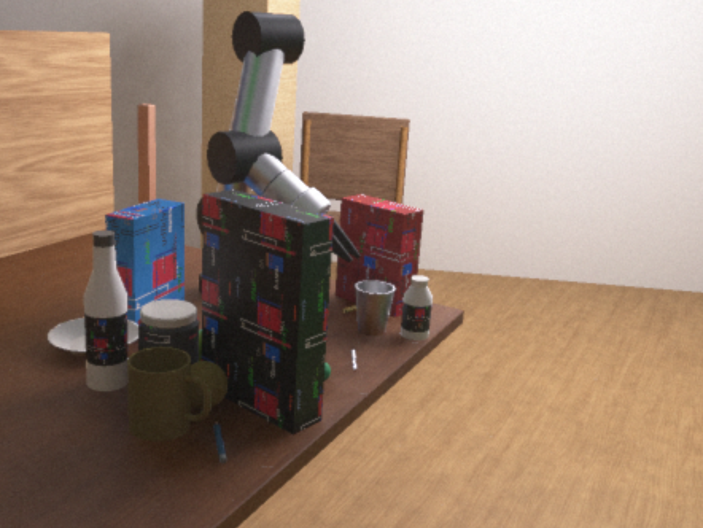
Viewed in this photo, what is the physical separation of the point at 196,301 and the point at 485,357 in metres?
1.693

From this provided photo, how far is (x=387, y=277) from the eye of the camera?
1454 millimetres

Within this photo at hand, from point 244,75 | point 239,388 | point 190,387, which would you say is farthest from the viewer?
point 244,75

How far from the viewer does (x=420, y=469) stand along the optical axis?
215.4 centimetres

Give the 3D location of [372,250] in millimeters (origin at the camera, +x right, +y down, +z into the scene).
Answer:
(41, -26, 1465)

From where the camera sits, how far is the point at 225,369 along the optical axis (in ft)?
3.598

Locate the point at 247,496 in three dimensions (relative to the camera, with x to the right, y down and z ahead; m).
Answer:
(-0.121, 0.271, 0.887)

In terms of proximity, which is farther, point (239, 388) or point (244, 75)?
point (244, 75)

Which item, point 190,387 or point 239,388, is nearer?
point 190,387

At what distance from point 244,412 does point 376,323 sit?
1.184 feet

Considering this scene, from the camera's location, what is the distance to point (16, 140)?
162.0cm

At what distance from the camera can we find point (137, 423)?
98.4 cm

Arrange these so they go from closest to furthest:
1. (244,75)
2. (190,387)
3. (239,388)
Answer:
(190,387)
(239,388)
(244,75)

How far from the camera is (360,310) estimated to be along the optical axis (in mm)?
1360

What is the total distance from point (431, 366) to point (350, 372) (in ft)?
5.365

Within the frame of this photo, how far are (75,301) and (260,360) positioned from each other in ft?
1.837

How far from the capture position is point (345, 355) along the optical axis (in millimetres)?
1281

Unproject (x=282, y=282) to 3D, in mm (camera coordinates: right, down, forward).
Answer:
(-89, 24, 981)

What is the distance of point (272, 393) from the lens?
1.036 meters

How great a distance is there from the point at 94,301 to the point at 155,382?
180mm

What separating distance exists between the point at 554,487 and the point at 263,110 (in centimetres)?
141.4

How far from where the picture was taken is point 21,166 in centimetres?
164.4
